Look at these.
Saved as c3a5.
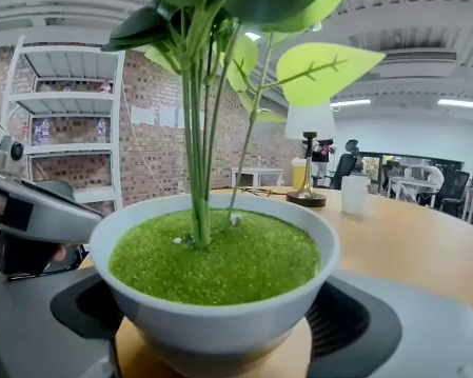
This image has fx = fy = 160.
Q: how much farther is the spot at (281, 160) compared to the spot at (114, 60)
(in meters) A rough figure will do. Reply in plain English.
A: The range offset of the spot at (281, 160) beyond the spot at (114, 60) is 3.0 m.
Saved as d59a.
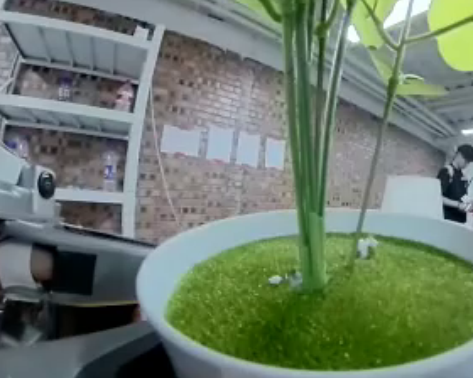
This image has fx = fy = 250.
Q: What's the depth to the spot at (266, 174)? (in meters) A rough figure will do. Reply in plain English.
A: From the lens, the spot at (266, 174) is about 2.4 m away.
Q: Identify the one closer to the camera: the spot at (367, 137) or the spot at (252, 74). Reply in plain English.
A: Between the spot at (367, 137) and the spot at (252, 74), the lens is nearest to the spot at (252, 74).
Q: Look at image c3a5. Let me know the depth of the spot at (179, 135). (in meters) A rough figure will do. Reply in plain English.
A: The spot at (179, 135) is at a depth of 2.0 m.
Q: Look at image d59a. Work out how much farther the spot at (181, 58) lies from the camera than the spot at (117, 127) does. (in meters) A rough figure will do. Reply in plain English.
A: With the spot at (117, 127) set to zero depth, the spot at (181, 58) sits at 0.4 m.
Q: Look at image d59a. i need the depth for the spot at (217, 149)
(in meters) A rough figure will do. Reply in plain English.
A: The spot at (217, 149) is at a depth of 2.3 m.
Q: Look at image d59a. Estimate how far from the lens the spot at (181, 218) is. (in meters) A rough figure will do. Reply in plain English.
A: The estimated depth of the spot at (181, 218) from the camera is 2.2 m.
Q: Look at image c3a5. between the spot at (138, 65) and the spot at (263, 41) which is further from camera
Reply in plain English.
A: Given the spot at (138, 65) and the spot at (263, 41), the farther one from the lens is the spot at (263, 41).
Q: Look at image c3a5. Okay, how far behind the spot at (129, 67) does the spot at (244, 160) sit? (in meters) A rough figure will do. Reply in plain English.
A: The depth gap between the spot at (129, 67) and the farther spot at (244, 160) is 1.6 m.
